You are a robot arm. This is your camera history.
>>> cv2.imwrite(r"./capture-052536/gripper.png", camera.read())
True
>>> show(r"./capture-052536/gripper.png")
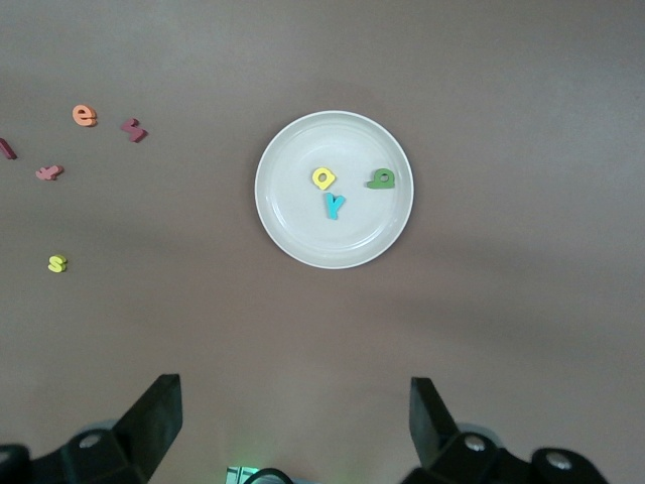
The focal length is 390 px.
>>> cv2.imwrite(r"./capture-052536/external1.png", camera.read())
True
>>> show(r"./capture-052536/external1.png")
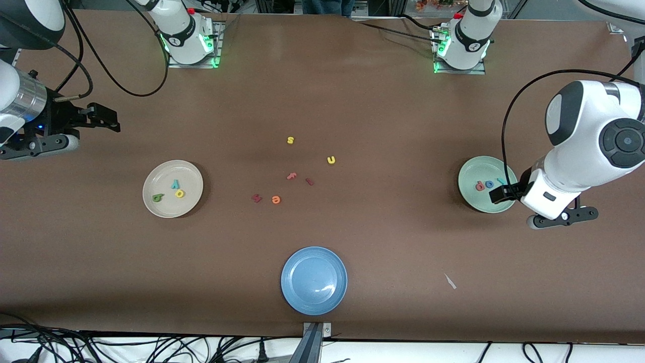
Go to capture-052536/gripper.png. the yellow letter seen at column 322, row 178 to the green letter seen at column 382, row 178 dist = 77 mm
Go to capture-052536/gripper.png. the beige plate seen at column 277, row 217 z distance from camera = 515 mm
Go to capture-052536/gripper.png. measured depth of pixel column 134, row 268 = 562 mm
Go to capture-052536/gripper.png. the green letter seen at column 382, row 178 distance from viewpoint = 496 mm
